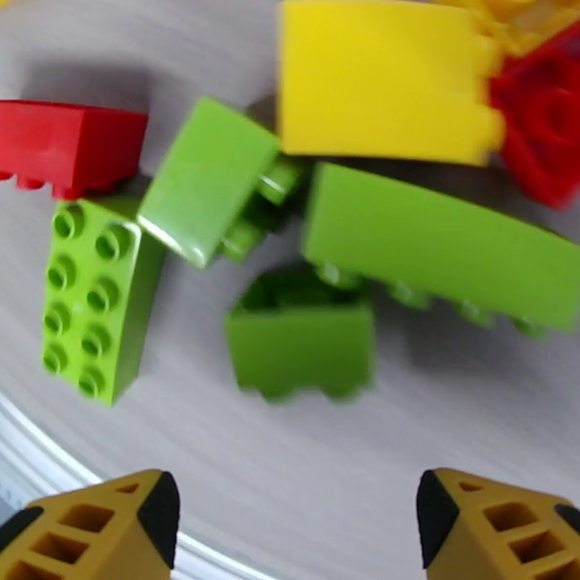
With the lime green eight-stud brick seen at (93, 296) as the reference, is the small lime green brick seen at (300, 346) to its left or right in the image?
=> Right
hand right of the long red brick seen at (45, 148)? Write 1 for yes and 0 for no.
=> 1
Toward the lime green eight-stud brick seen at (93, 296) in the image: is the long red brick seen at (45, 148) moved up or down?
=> Down
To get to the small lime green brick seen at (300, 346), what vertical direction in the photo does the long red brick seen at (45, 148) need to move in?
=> Down
